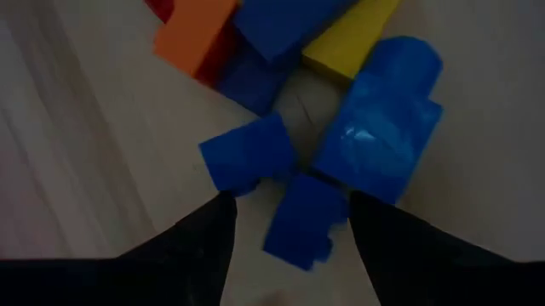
Scanning upward from the bottom edge of the image, which of the blue block at (249, 154) or the yellow block at (335, 53) do you hit last?
the yellow block

If the yellow block at (335, 53) were stacked directly on top of the small orange block at (188, 36), which way would the yellow block at (335, 53) have to shift sideways in the image: left or right?
left

In a y-up frame laid over the photo, is the y component of the offset vector from the blue block at (249, 154) toward the yellow block at (335, 53) positive or negative?
positive

If this photo were rotated 90 degrees clockwise, would the yellow block at (335, 53) be below or above the small orange block at (188, 36)?
below

